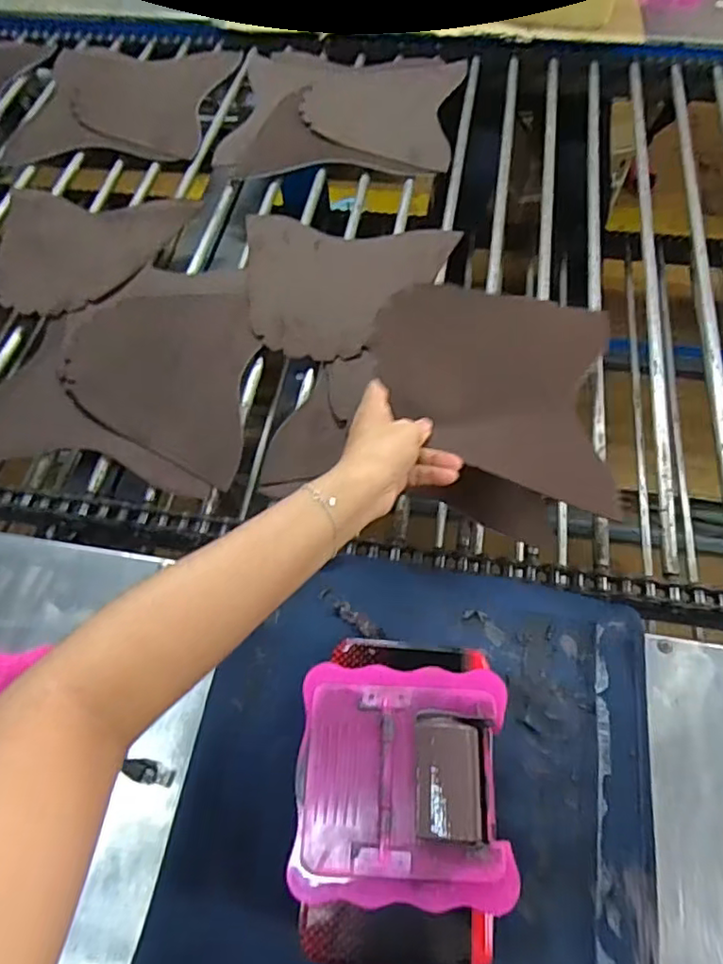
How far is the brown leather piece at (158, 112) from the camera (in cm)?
88.9
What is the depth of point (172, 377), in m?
0.612
